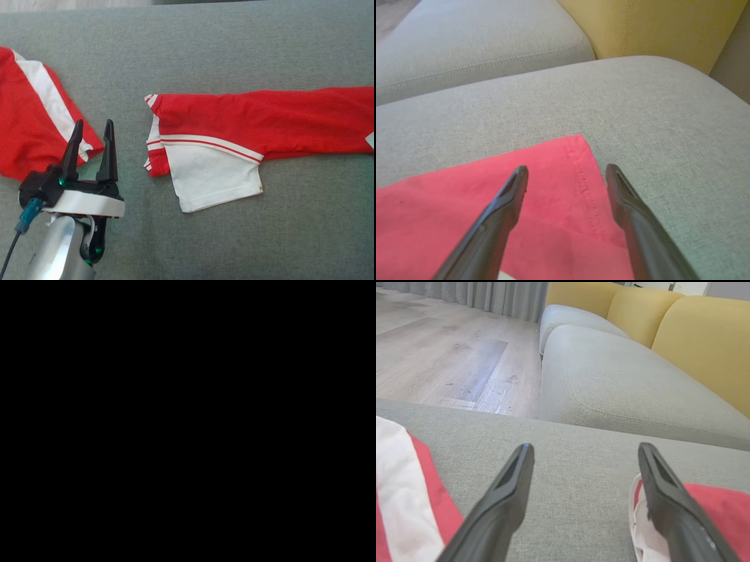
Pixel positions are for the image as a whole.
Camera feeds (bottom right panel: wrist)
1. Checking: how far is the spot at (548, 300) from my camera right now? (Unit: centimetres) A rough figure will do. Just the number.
267
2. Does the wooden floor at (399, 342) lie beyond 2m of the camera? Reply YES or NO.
NO
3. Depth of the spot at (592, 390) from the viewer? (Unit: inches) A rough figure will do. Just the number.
24
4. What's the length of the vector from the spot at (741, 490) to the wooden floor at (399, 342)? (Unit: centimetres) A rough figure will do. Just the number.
187
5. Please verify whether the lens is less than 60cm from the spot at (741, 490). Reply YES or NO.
YES
